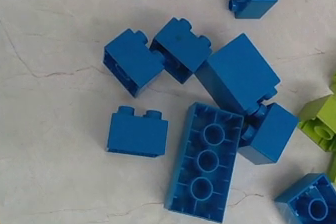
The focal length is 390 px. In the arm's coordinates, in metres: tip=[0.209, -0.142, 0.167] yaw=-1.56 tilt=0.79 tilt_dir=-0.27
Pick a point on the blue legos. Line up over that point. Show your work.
Blue legos: pixel (204, 161)
Where the gripper would land: (124, 206)
Gap right in the image: about 0.043 m
Gap up in the image: about 0.026 m
Image right, in the arm's axes = (cos(yaw), sin(yaw)) = (cos(-1.56), sin(-1.56)) = (0.011, -1.000)
Image up, in the arm's axes = (-sin(yaw), cos(yaw)) = (1.000, 0.011)
Move = gap right * image right + gap up * image up = 0.043 * (0.011, -1.000) + 0.026 * (1.000, 0.011) = (0.026, -0.043) m
New position = tip + move = (0.209, -0.142) + (0.026, -0.043) = (0.235, -0.185) m
Distance to move = sqrt(0.026^2 + (-0.043)^2) = 0.050 m
Lined up before moving (within 0.02 m)? 0.050 >= 0.02, so no
